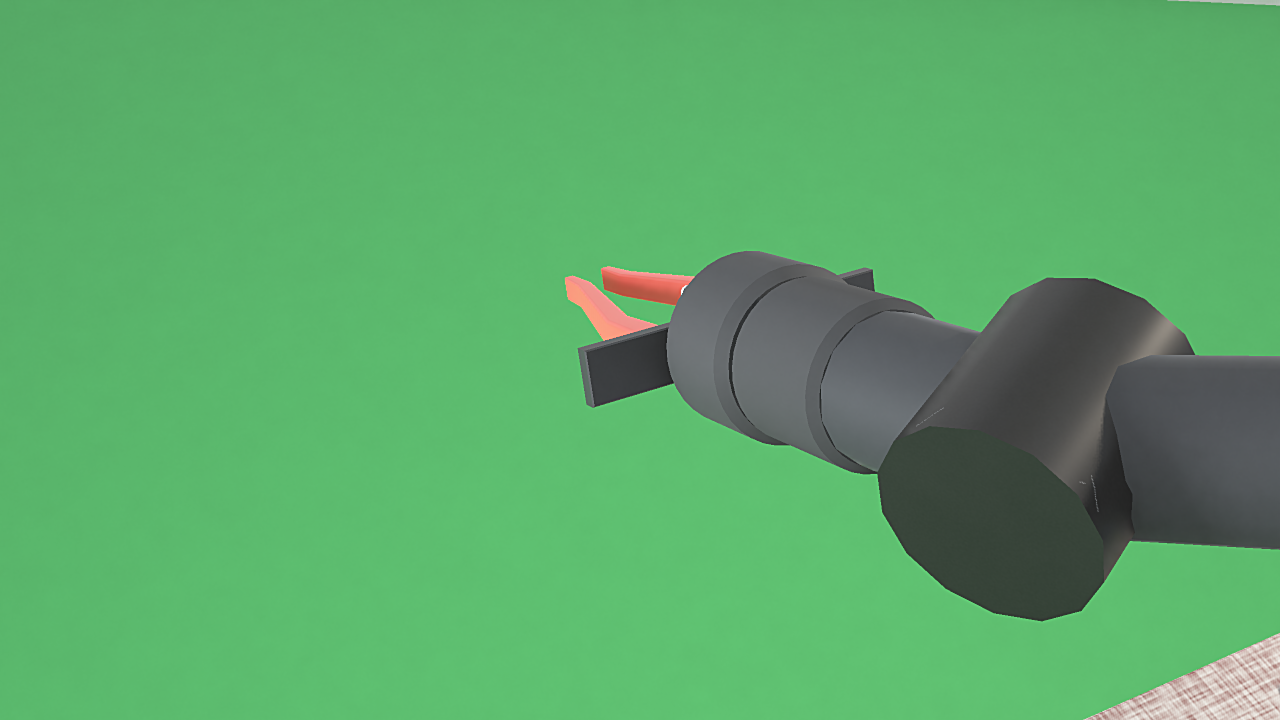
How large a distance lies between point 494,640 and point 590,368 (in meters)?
1.648

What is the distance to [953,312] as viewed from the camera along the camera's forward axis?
2.599 m

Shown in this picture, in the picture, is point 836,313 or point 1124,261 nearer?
point 836,313

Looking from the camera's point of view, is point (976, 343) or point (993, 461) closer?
point (993, 461)

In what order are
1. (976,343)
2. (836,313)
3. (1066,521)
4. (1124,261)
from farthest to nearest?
(1124,261) → (836,313) → (976,343) → (1066,521)

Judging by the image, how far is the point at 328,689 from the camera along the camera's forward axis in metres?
2.088

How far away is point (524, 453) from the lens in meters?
2.383

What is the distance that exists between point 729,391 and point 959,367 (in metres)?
0.111

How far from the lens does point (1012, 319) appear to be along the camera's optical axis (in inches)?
17.03

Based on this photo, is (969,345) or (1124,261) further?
(1124,261)

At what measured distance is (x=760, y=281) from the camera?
525 millimetres

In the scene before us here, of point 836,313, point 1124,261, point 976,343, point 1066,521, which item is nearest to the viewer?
point 1066,521

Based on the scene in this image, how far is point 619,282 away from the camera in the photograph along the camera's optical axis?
0.659 metres

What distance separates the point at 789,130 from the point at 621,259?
467mm

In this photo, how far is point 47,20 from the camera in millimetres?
3236

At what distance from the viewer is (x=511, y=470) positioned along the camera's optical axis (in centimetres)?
235.9

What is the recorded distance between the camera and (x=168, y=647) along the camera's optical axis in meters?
2.137

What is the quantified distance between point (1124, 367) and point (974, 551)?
0.197ft

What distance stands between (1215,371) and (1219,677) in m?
0.629

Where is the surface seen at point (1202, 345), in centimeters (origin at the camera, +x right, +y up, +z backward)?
(87.2, 2.2, -254.0)

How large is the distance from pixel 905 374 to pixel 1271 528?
4.10 inches

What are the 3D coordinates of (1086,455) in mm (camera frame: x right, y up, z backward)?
(108, -23, -395)

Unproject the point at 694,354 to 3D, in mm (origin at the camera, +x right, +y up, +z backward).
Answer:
(18, 2, -535)
